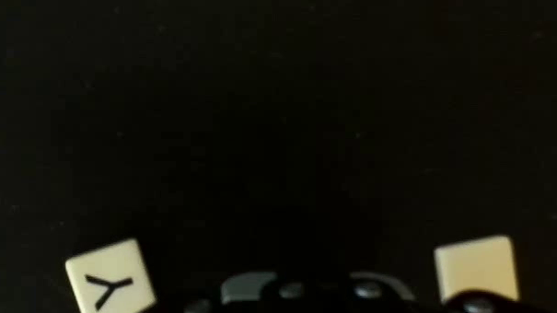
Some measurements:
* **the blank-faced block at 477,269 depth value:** 18.4 centimeters
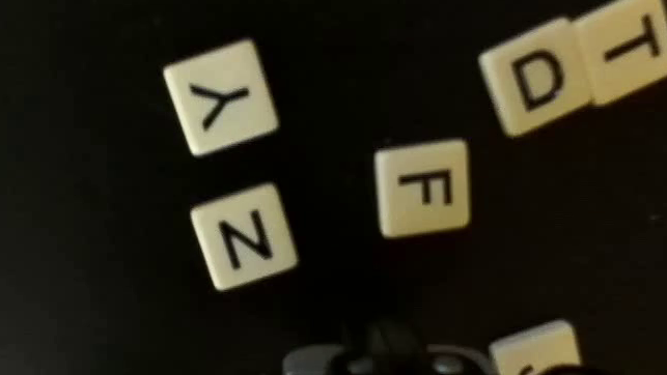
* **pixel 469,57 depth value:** 16.6 centimeters
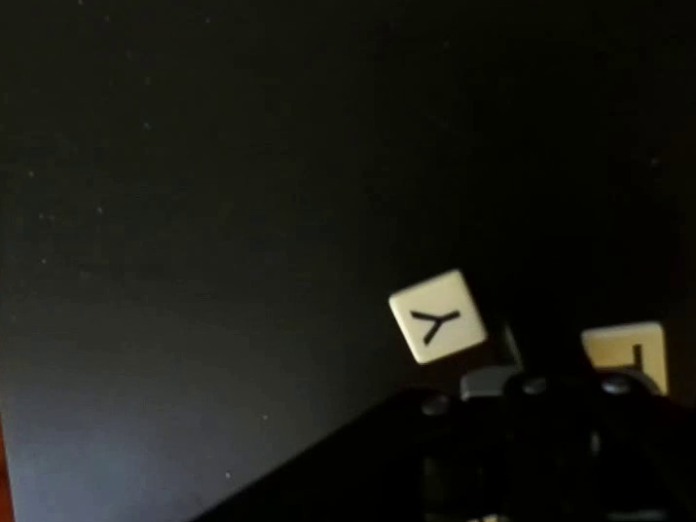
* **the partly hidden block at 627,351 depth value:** 17.0 centimeters
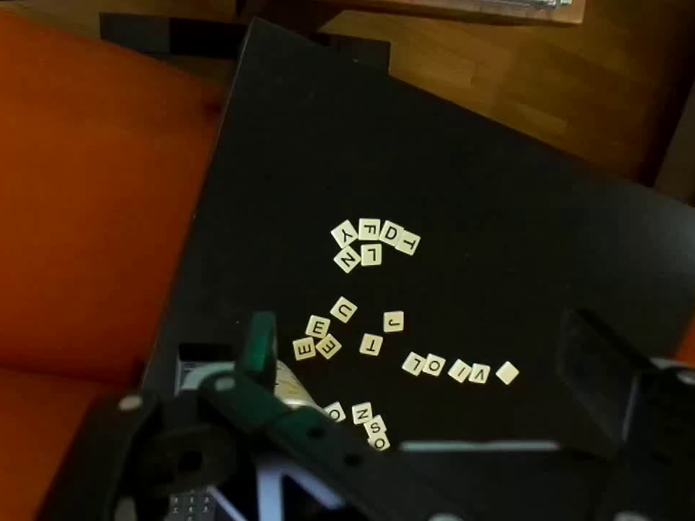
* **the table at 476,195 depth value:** 50.1 centimeters
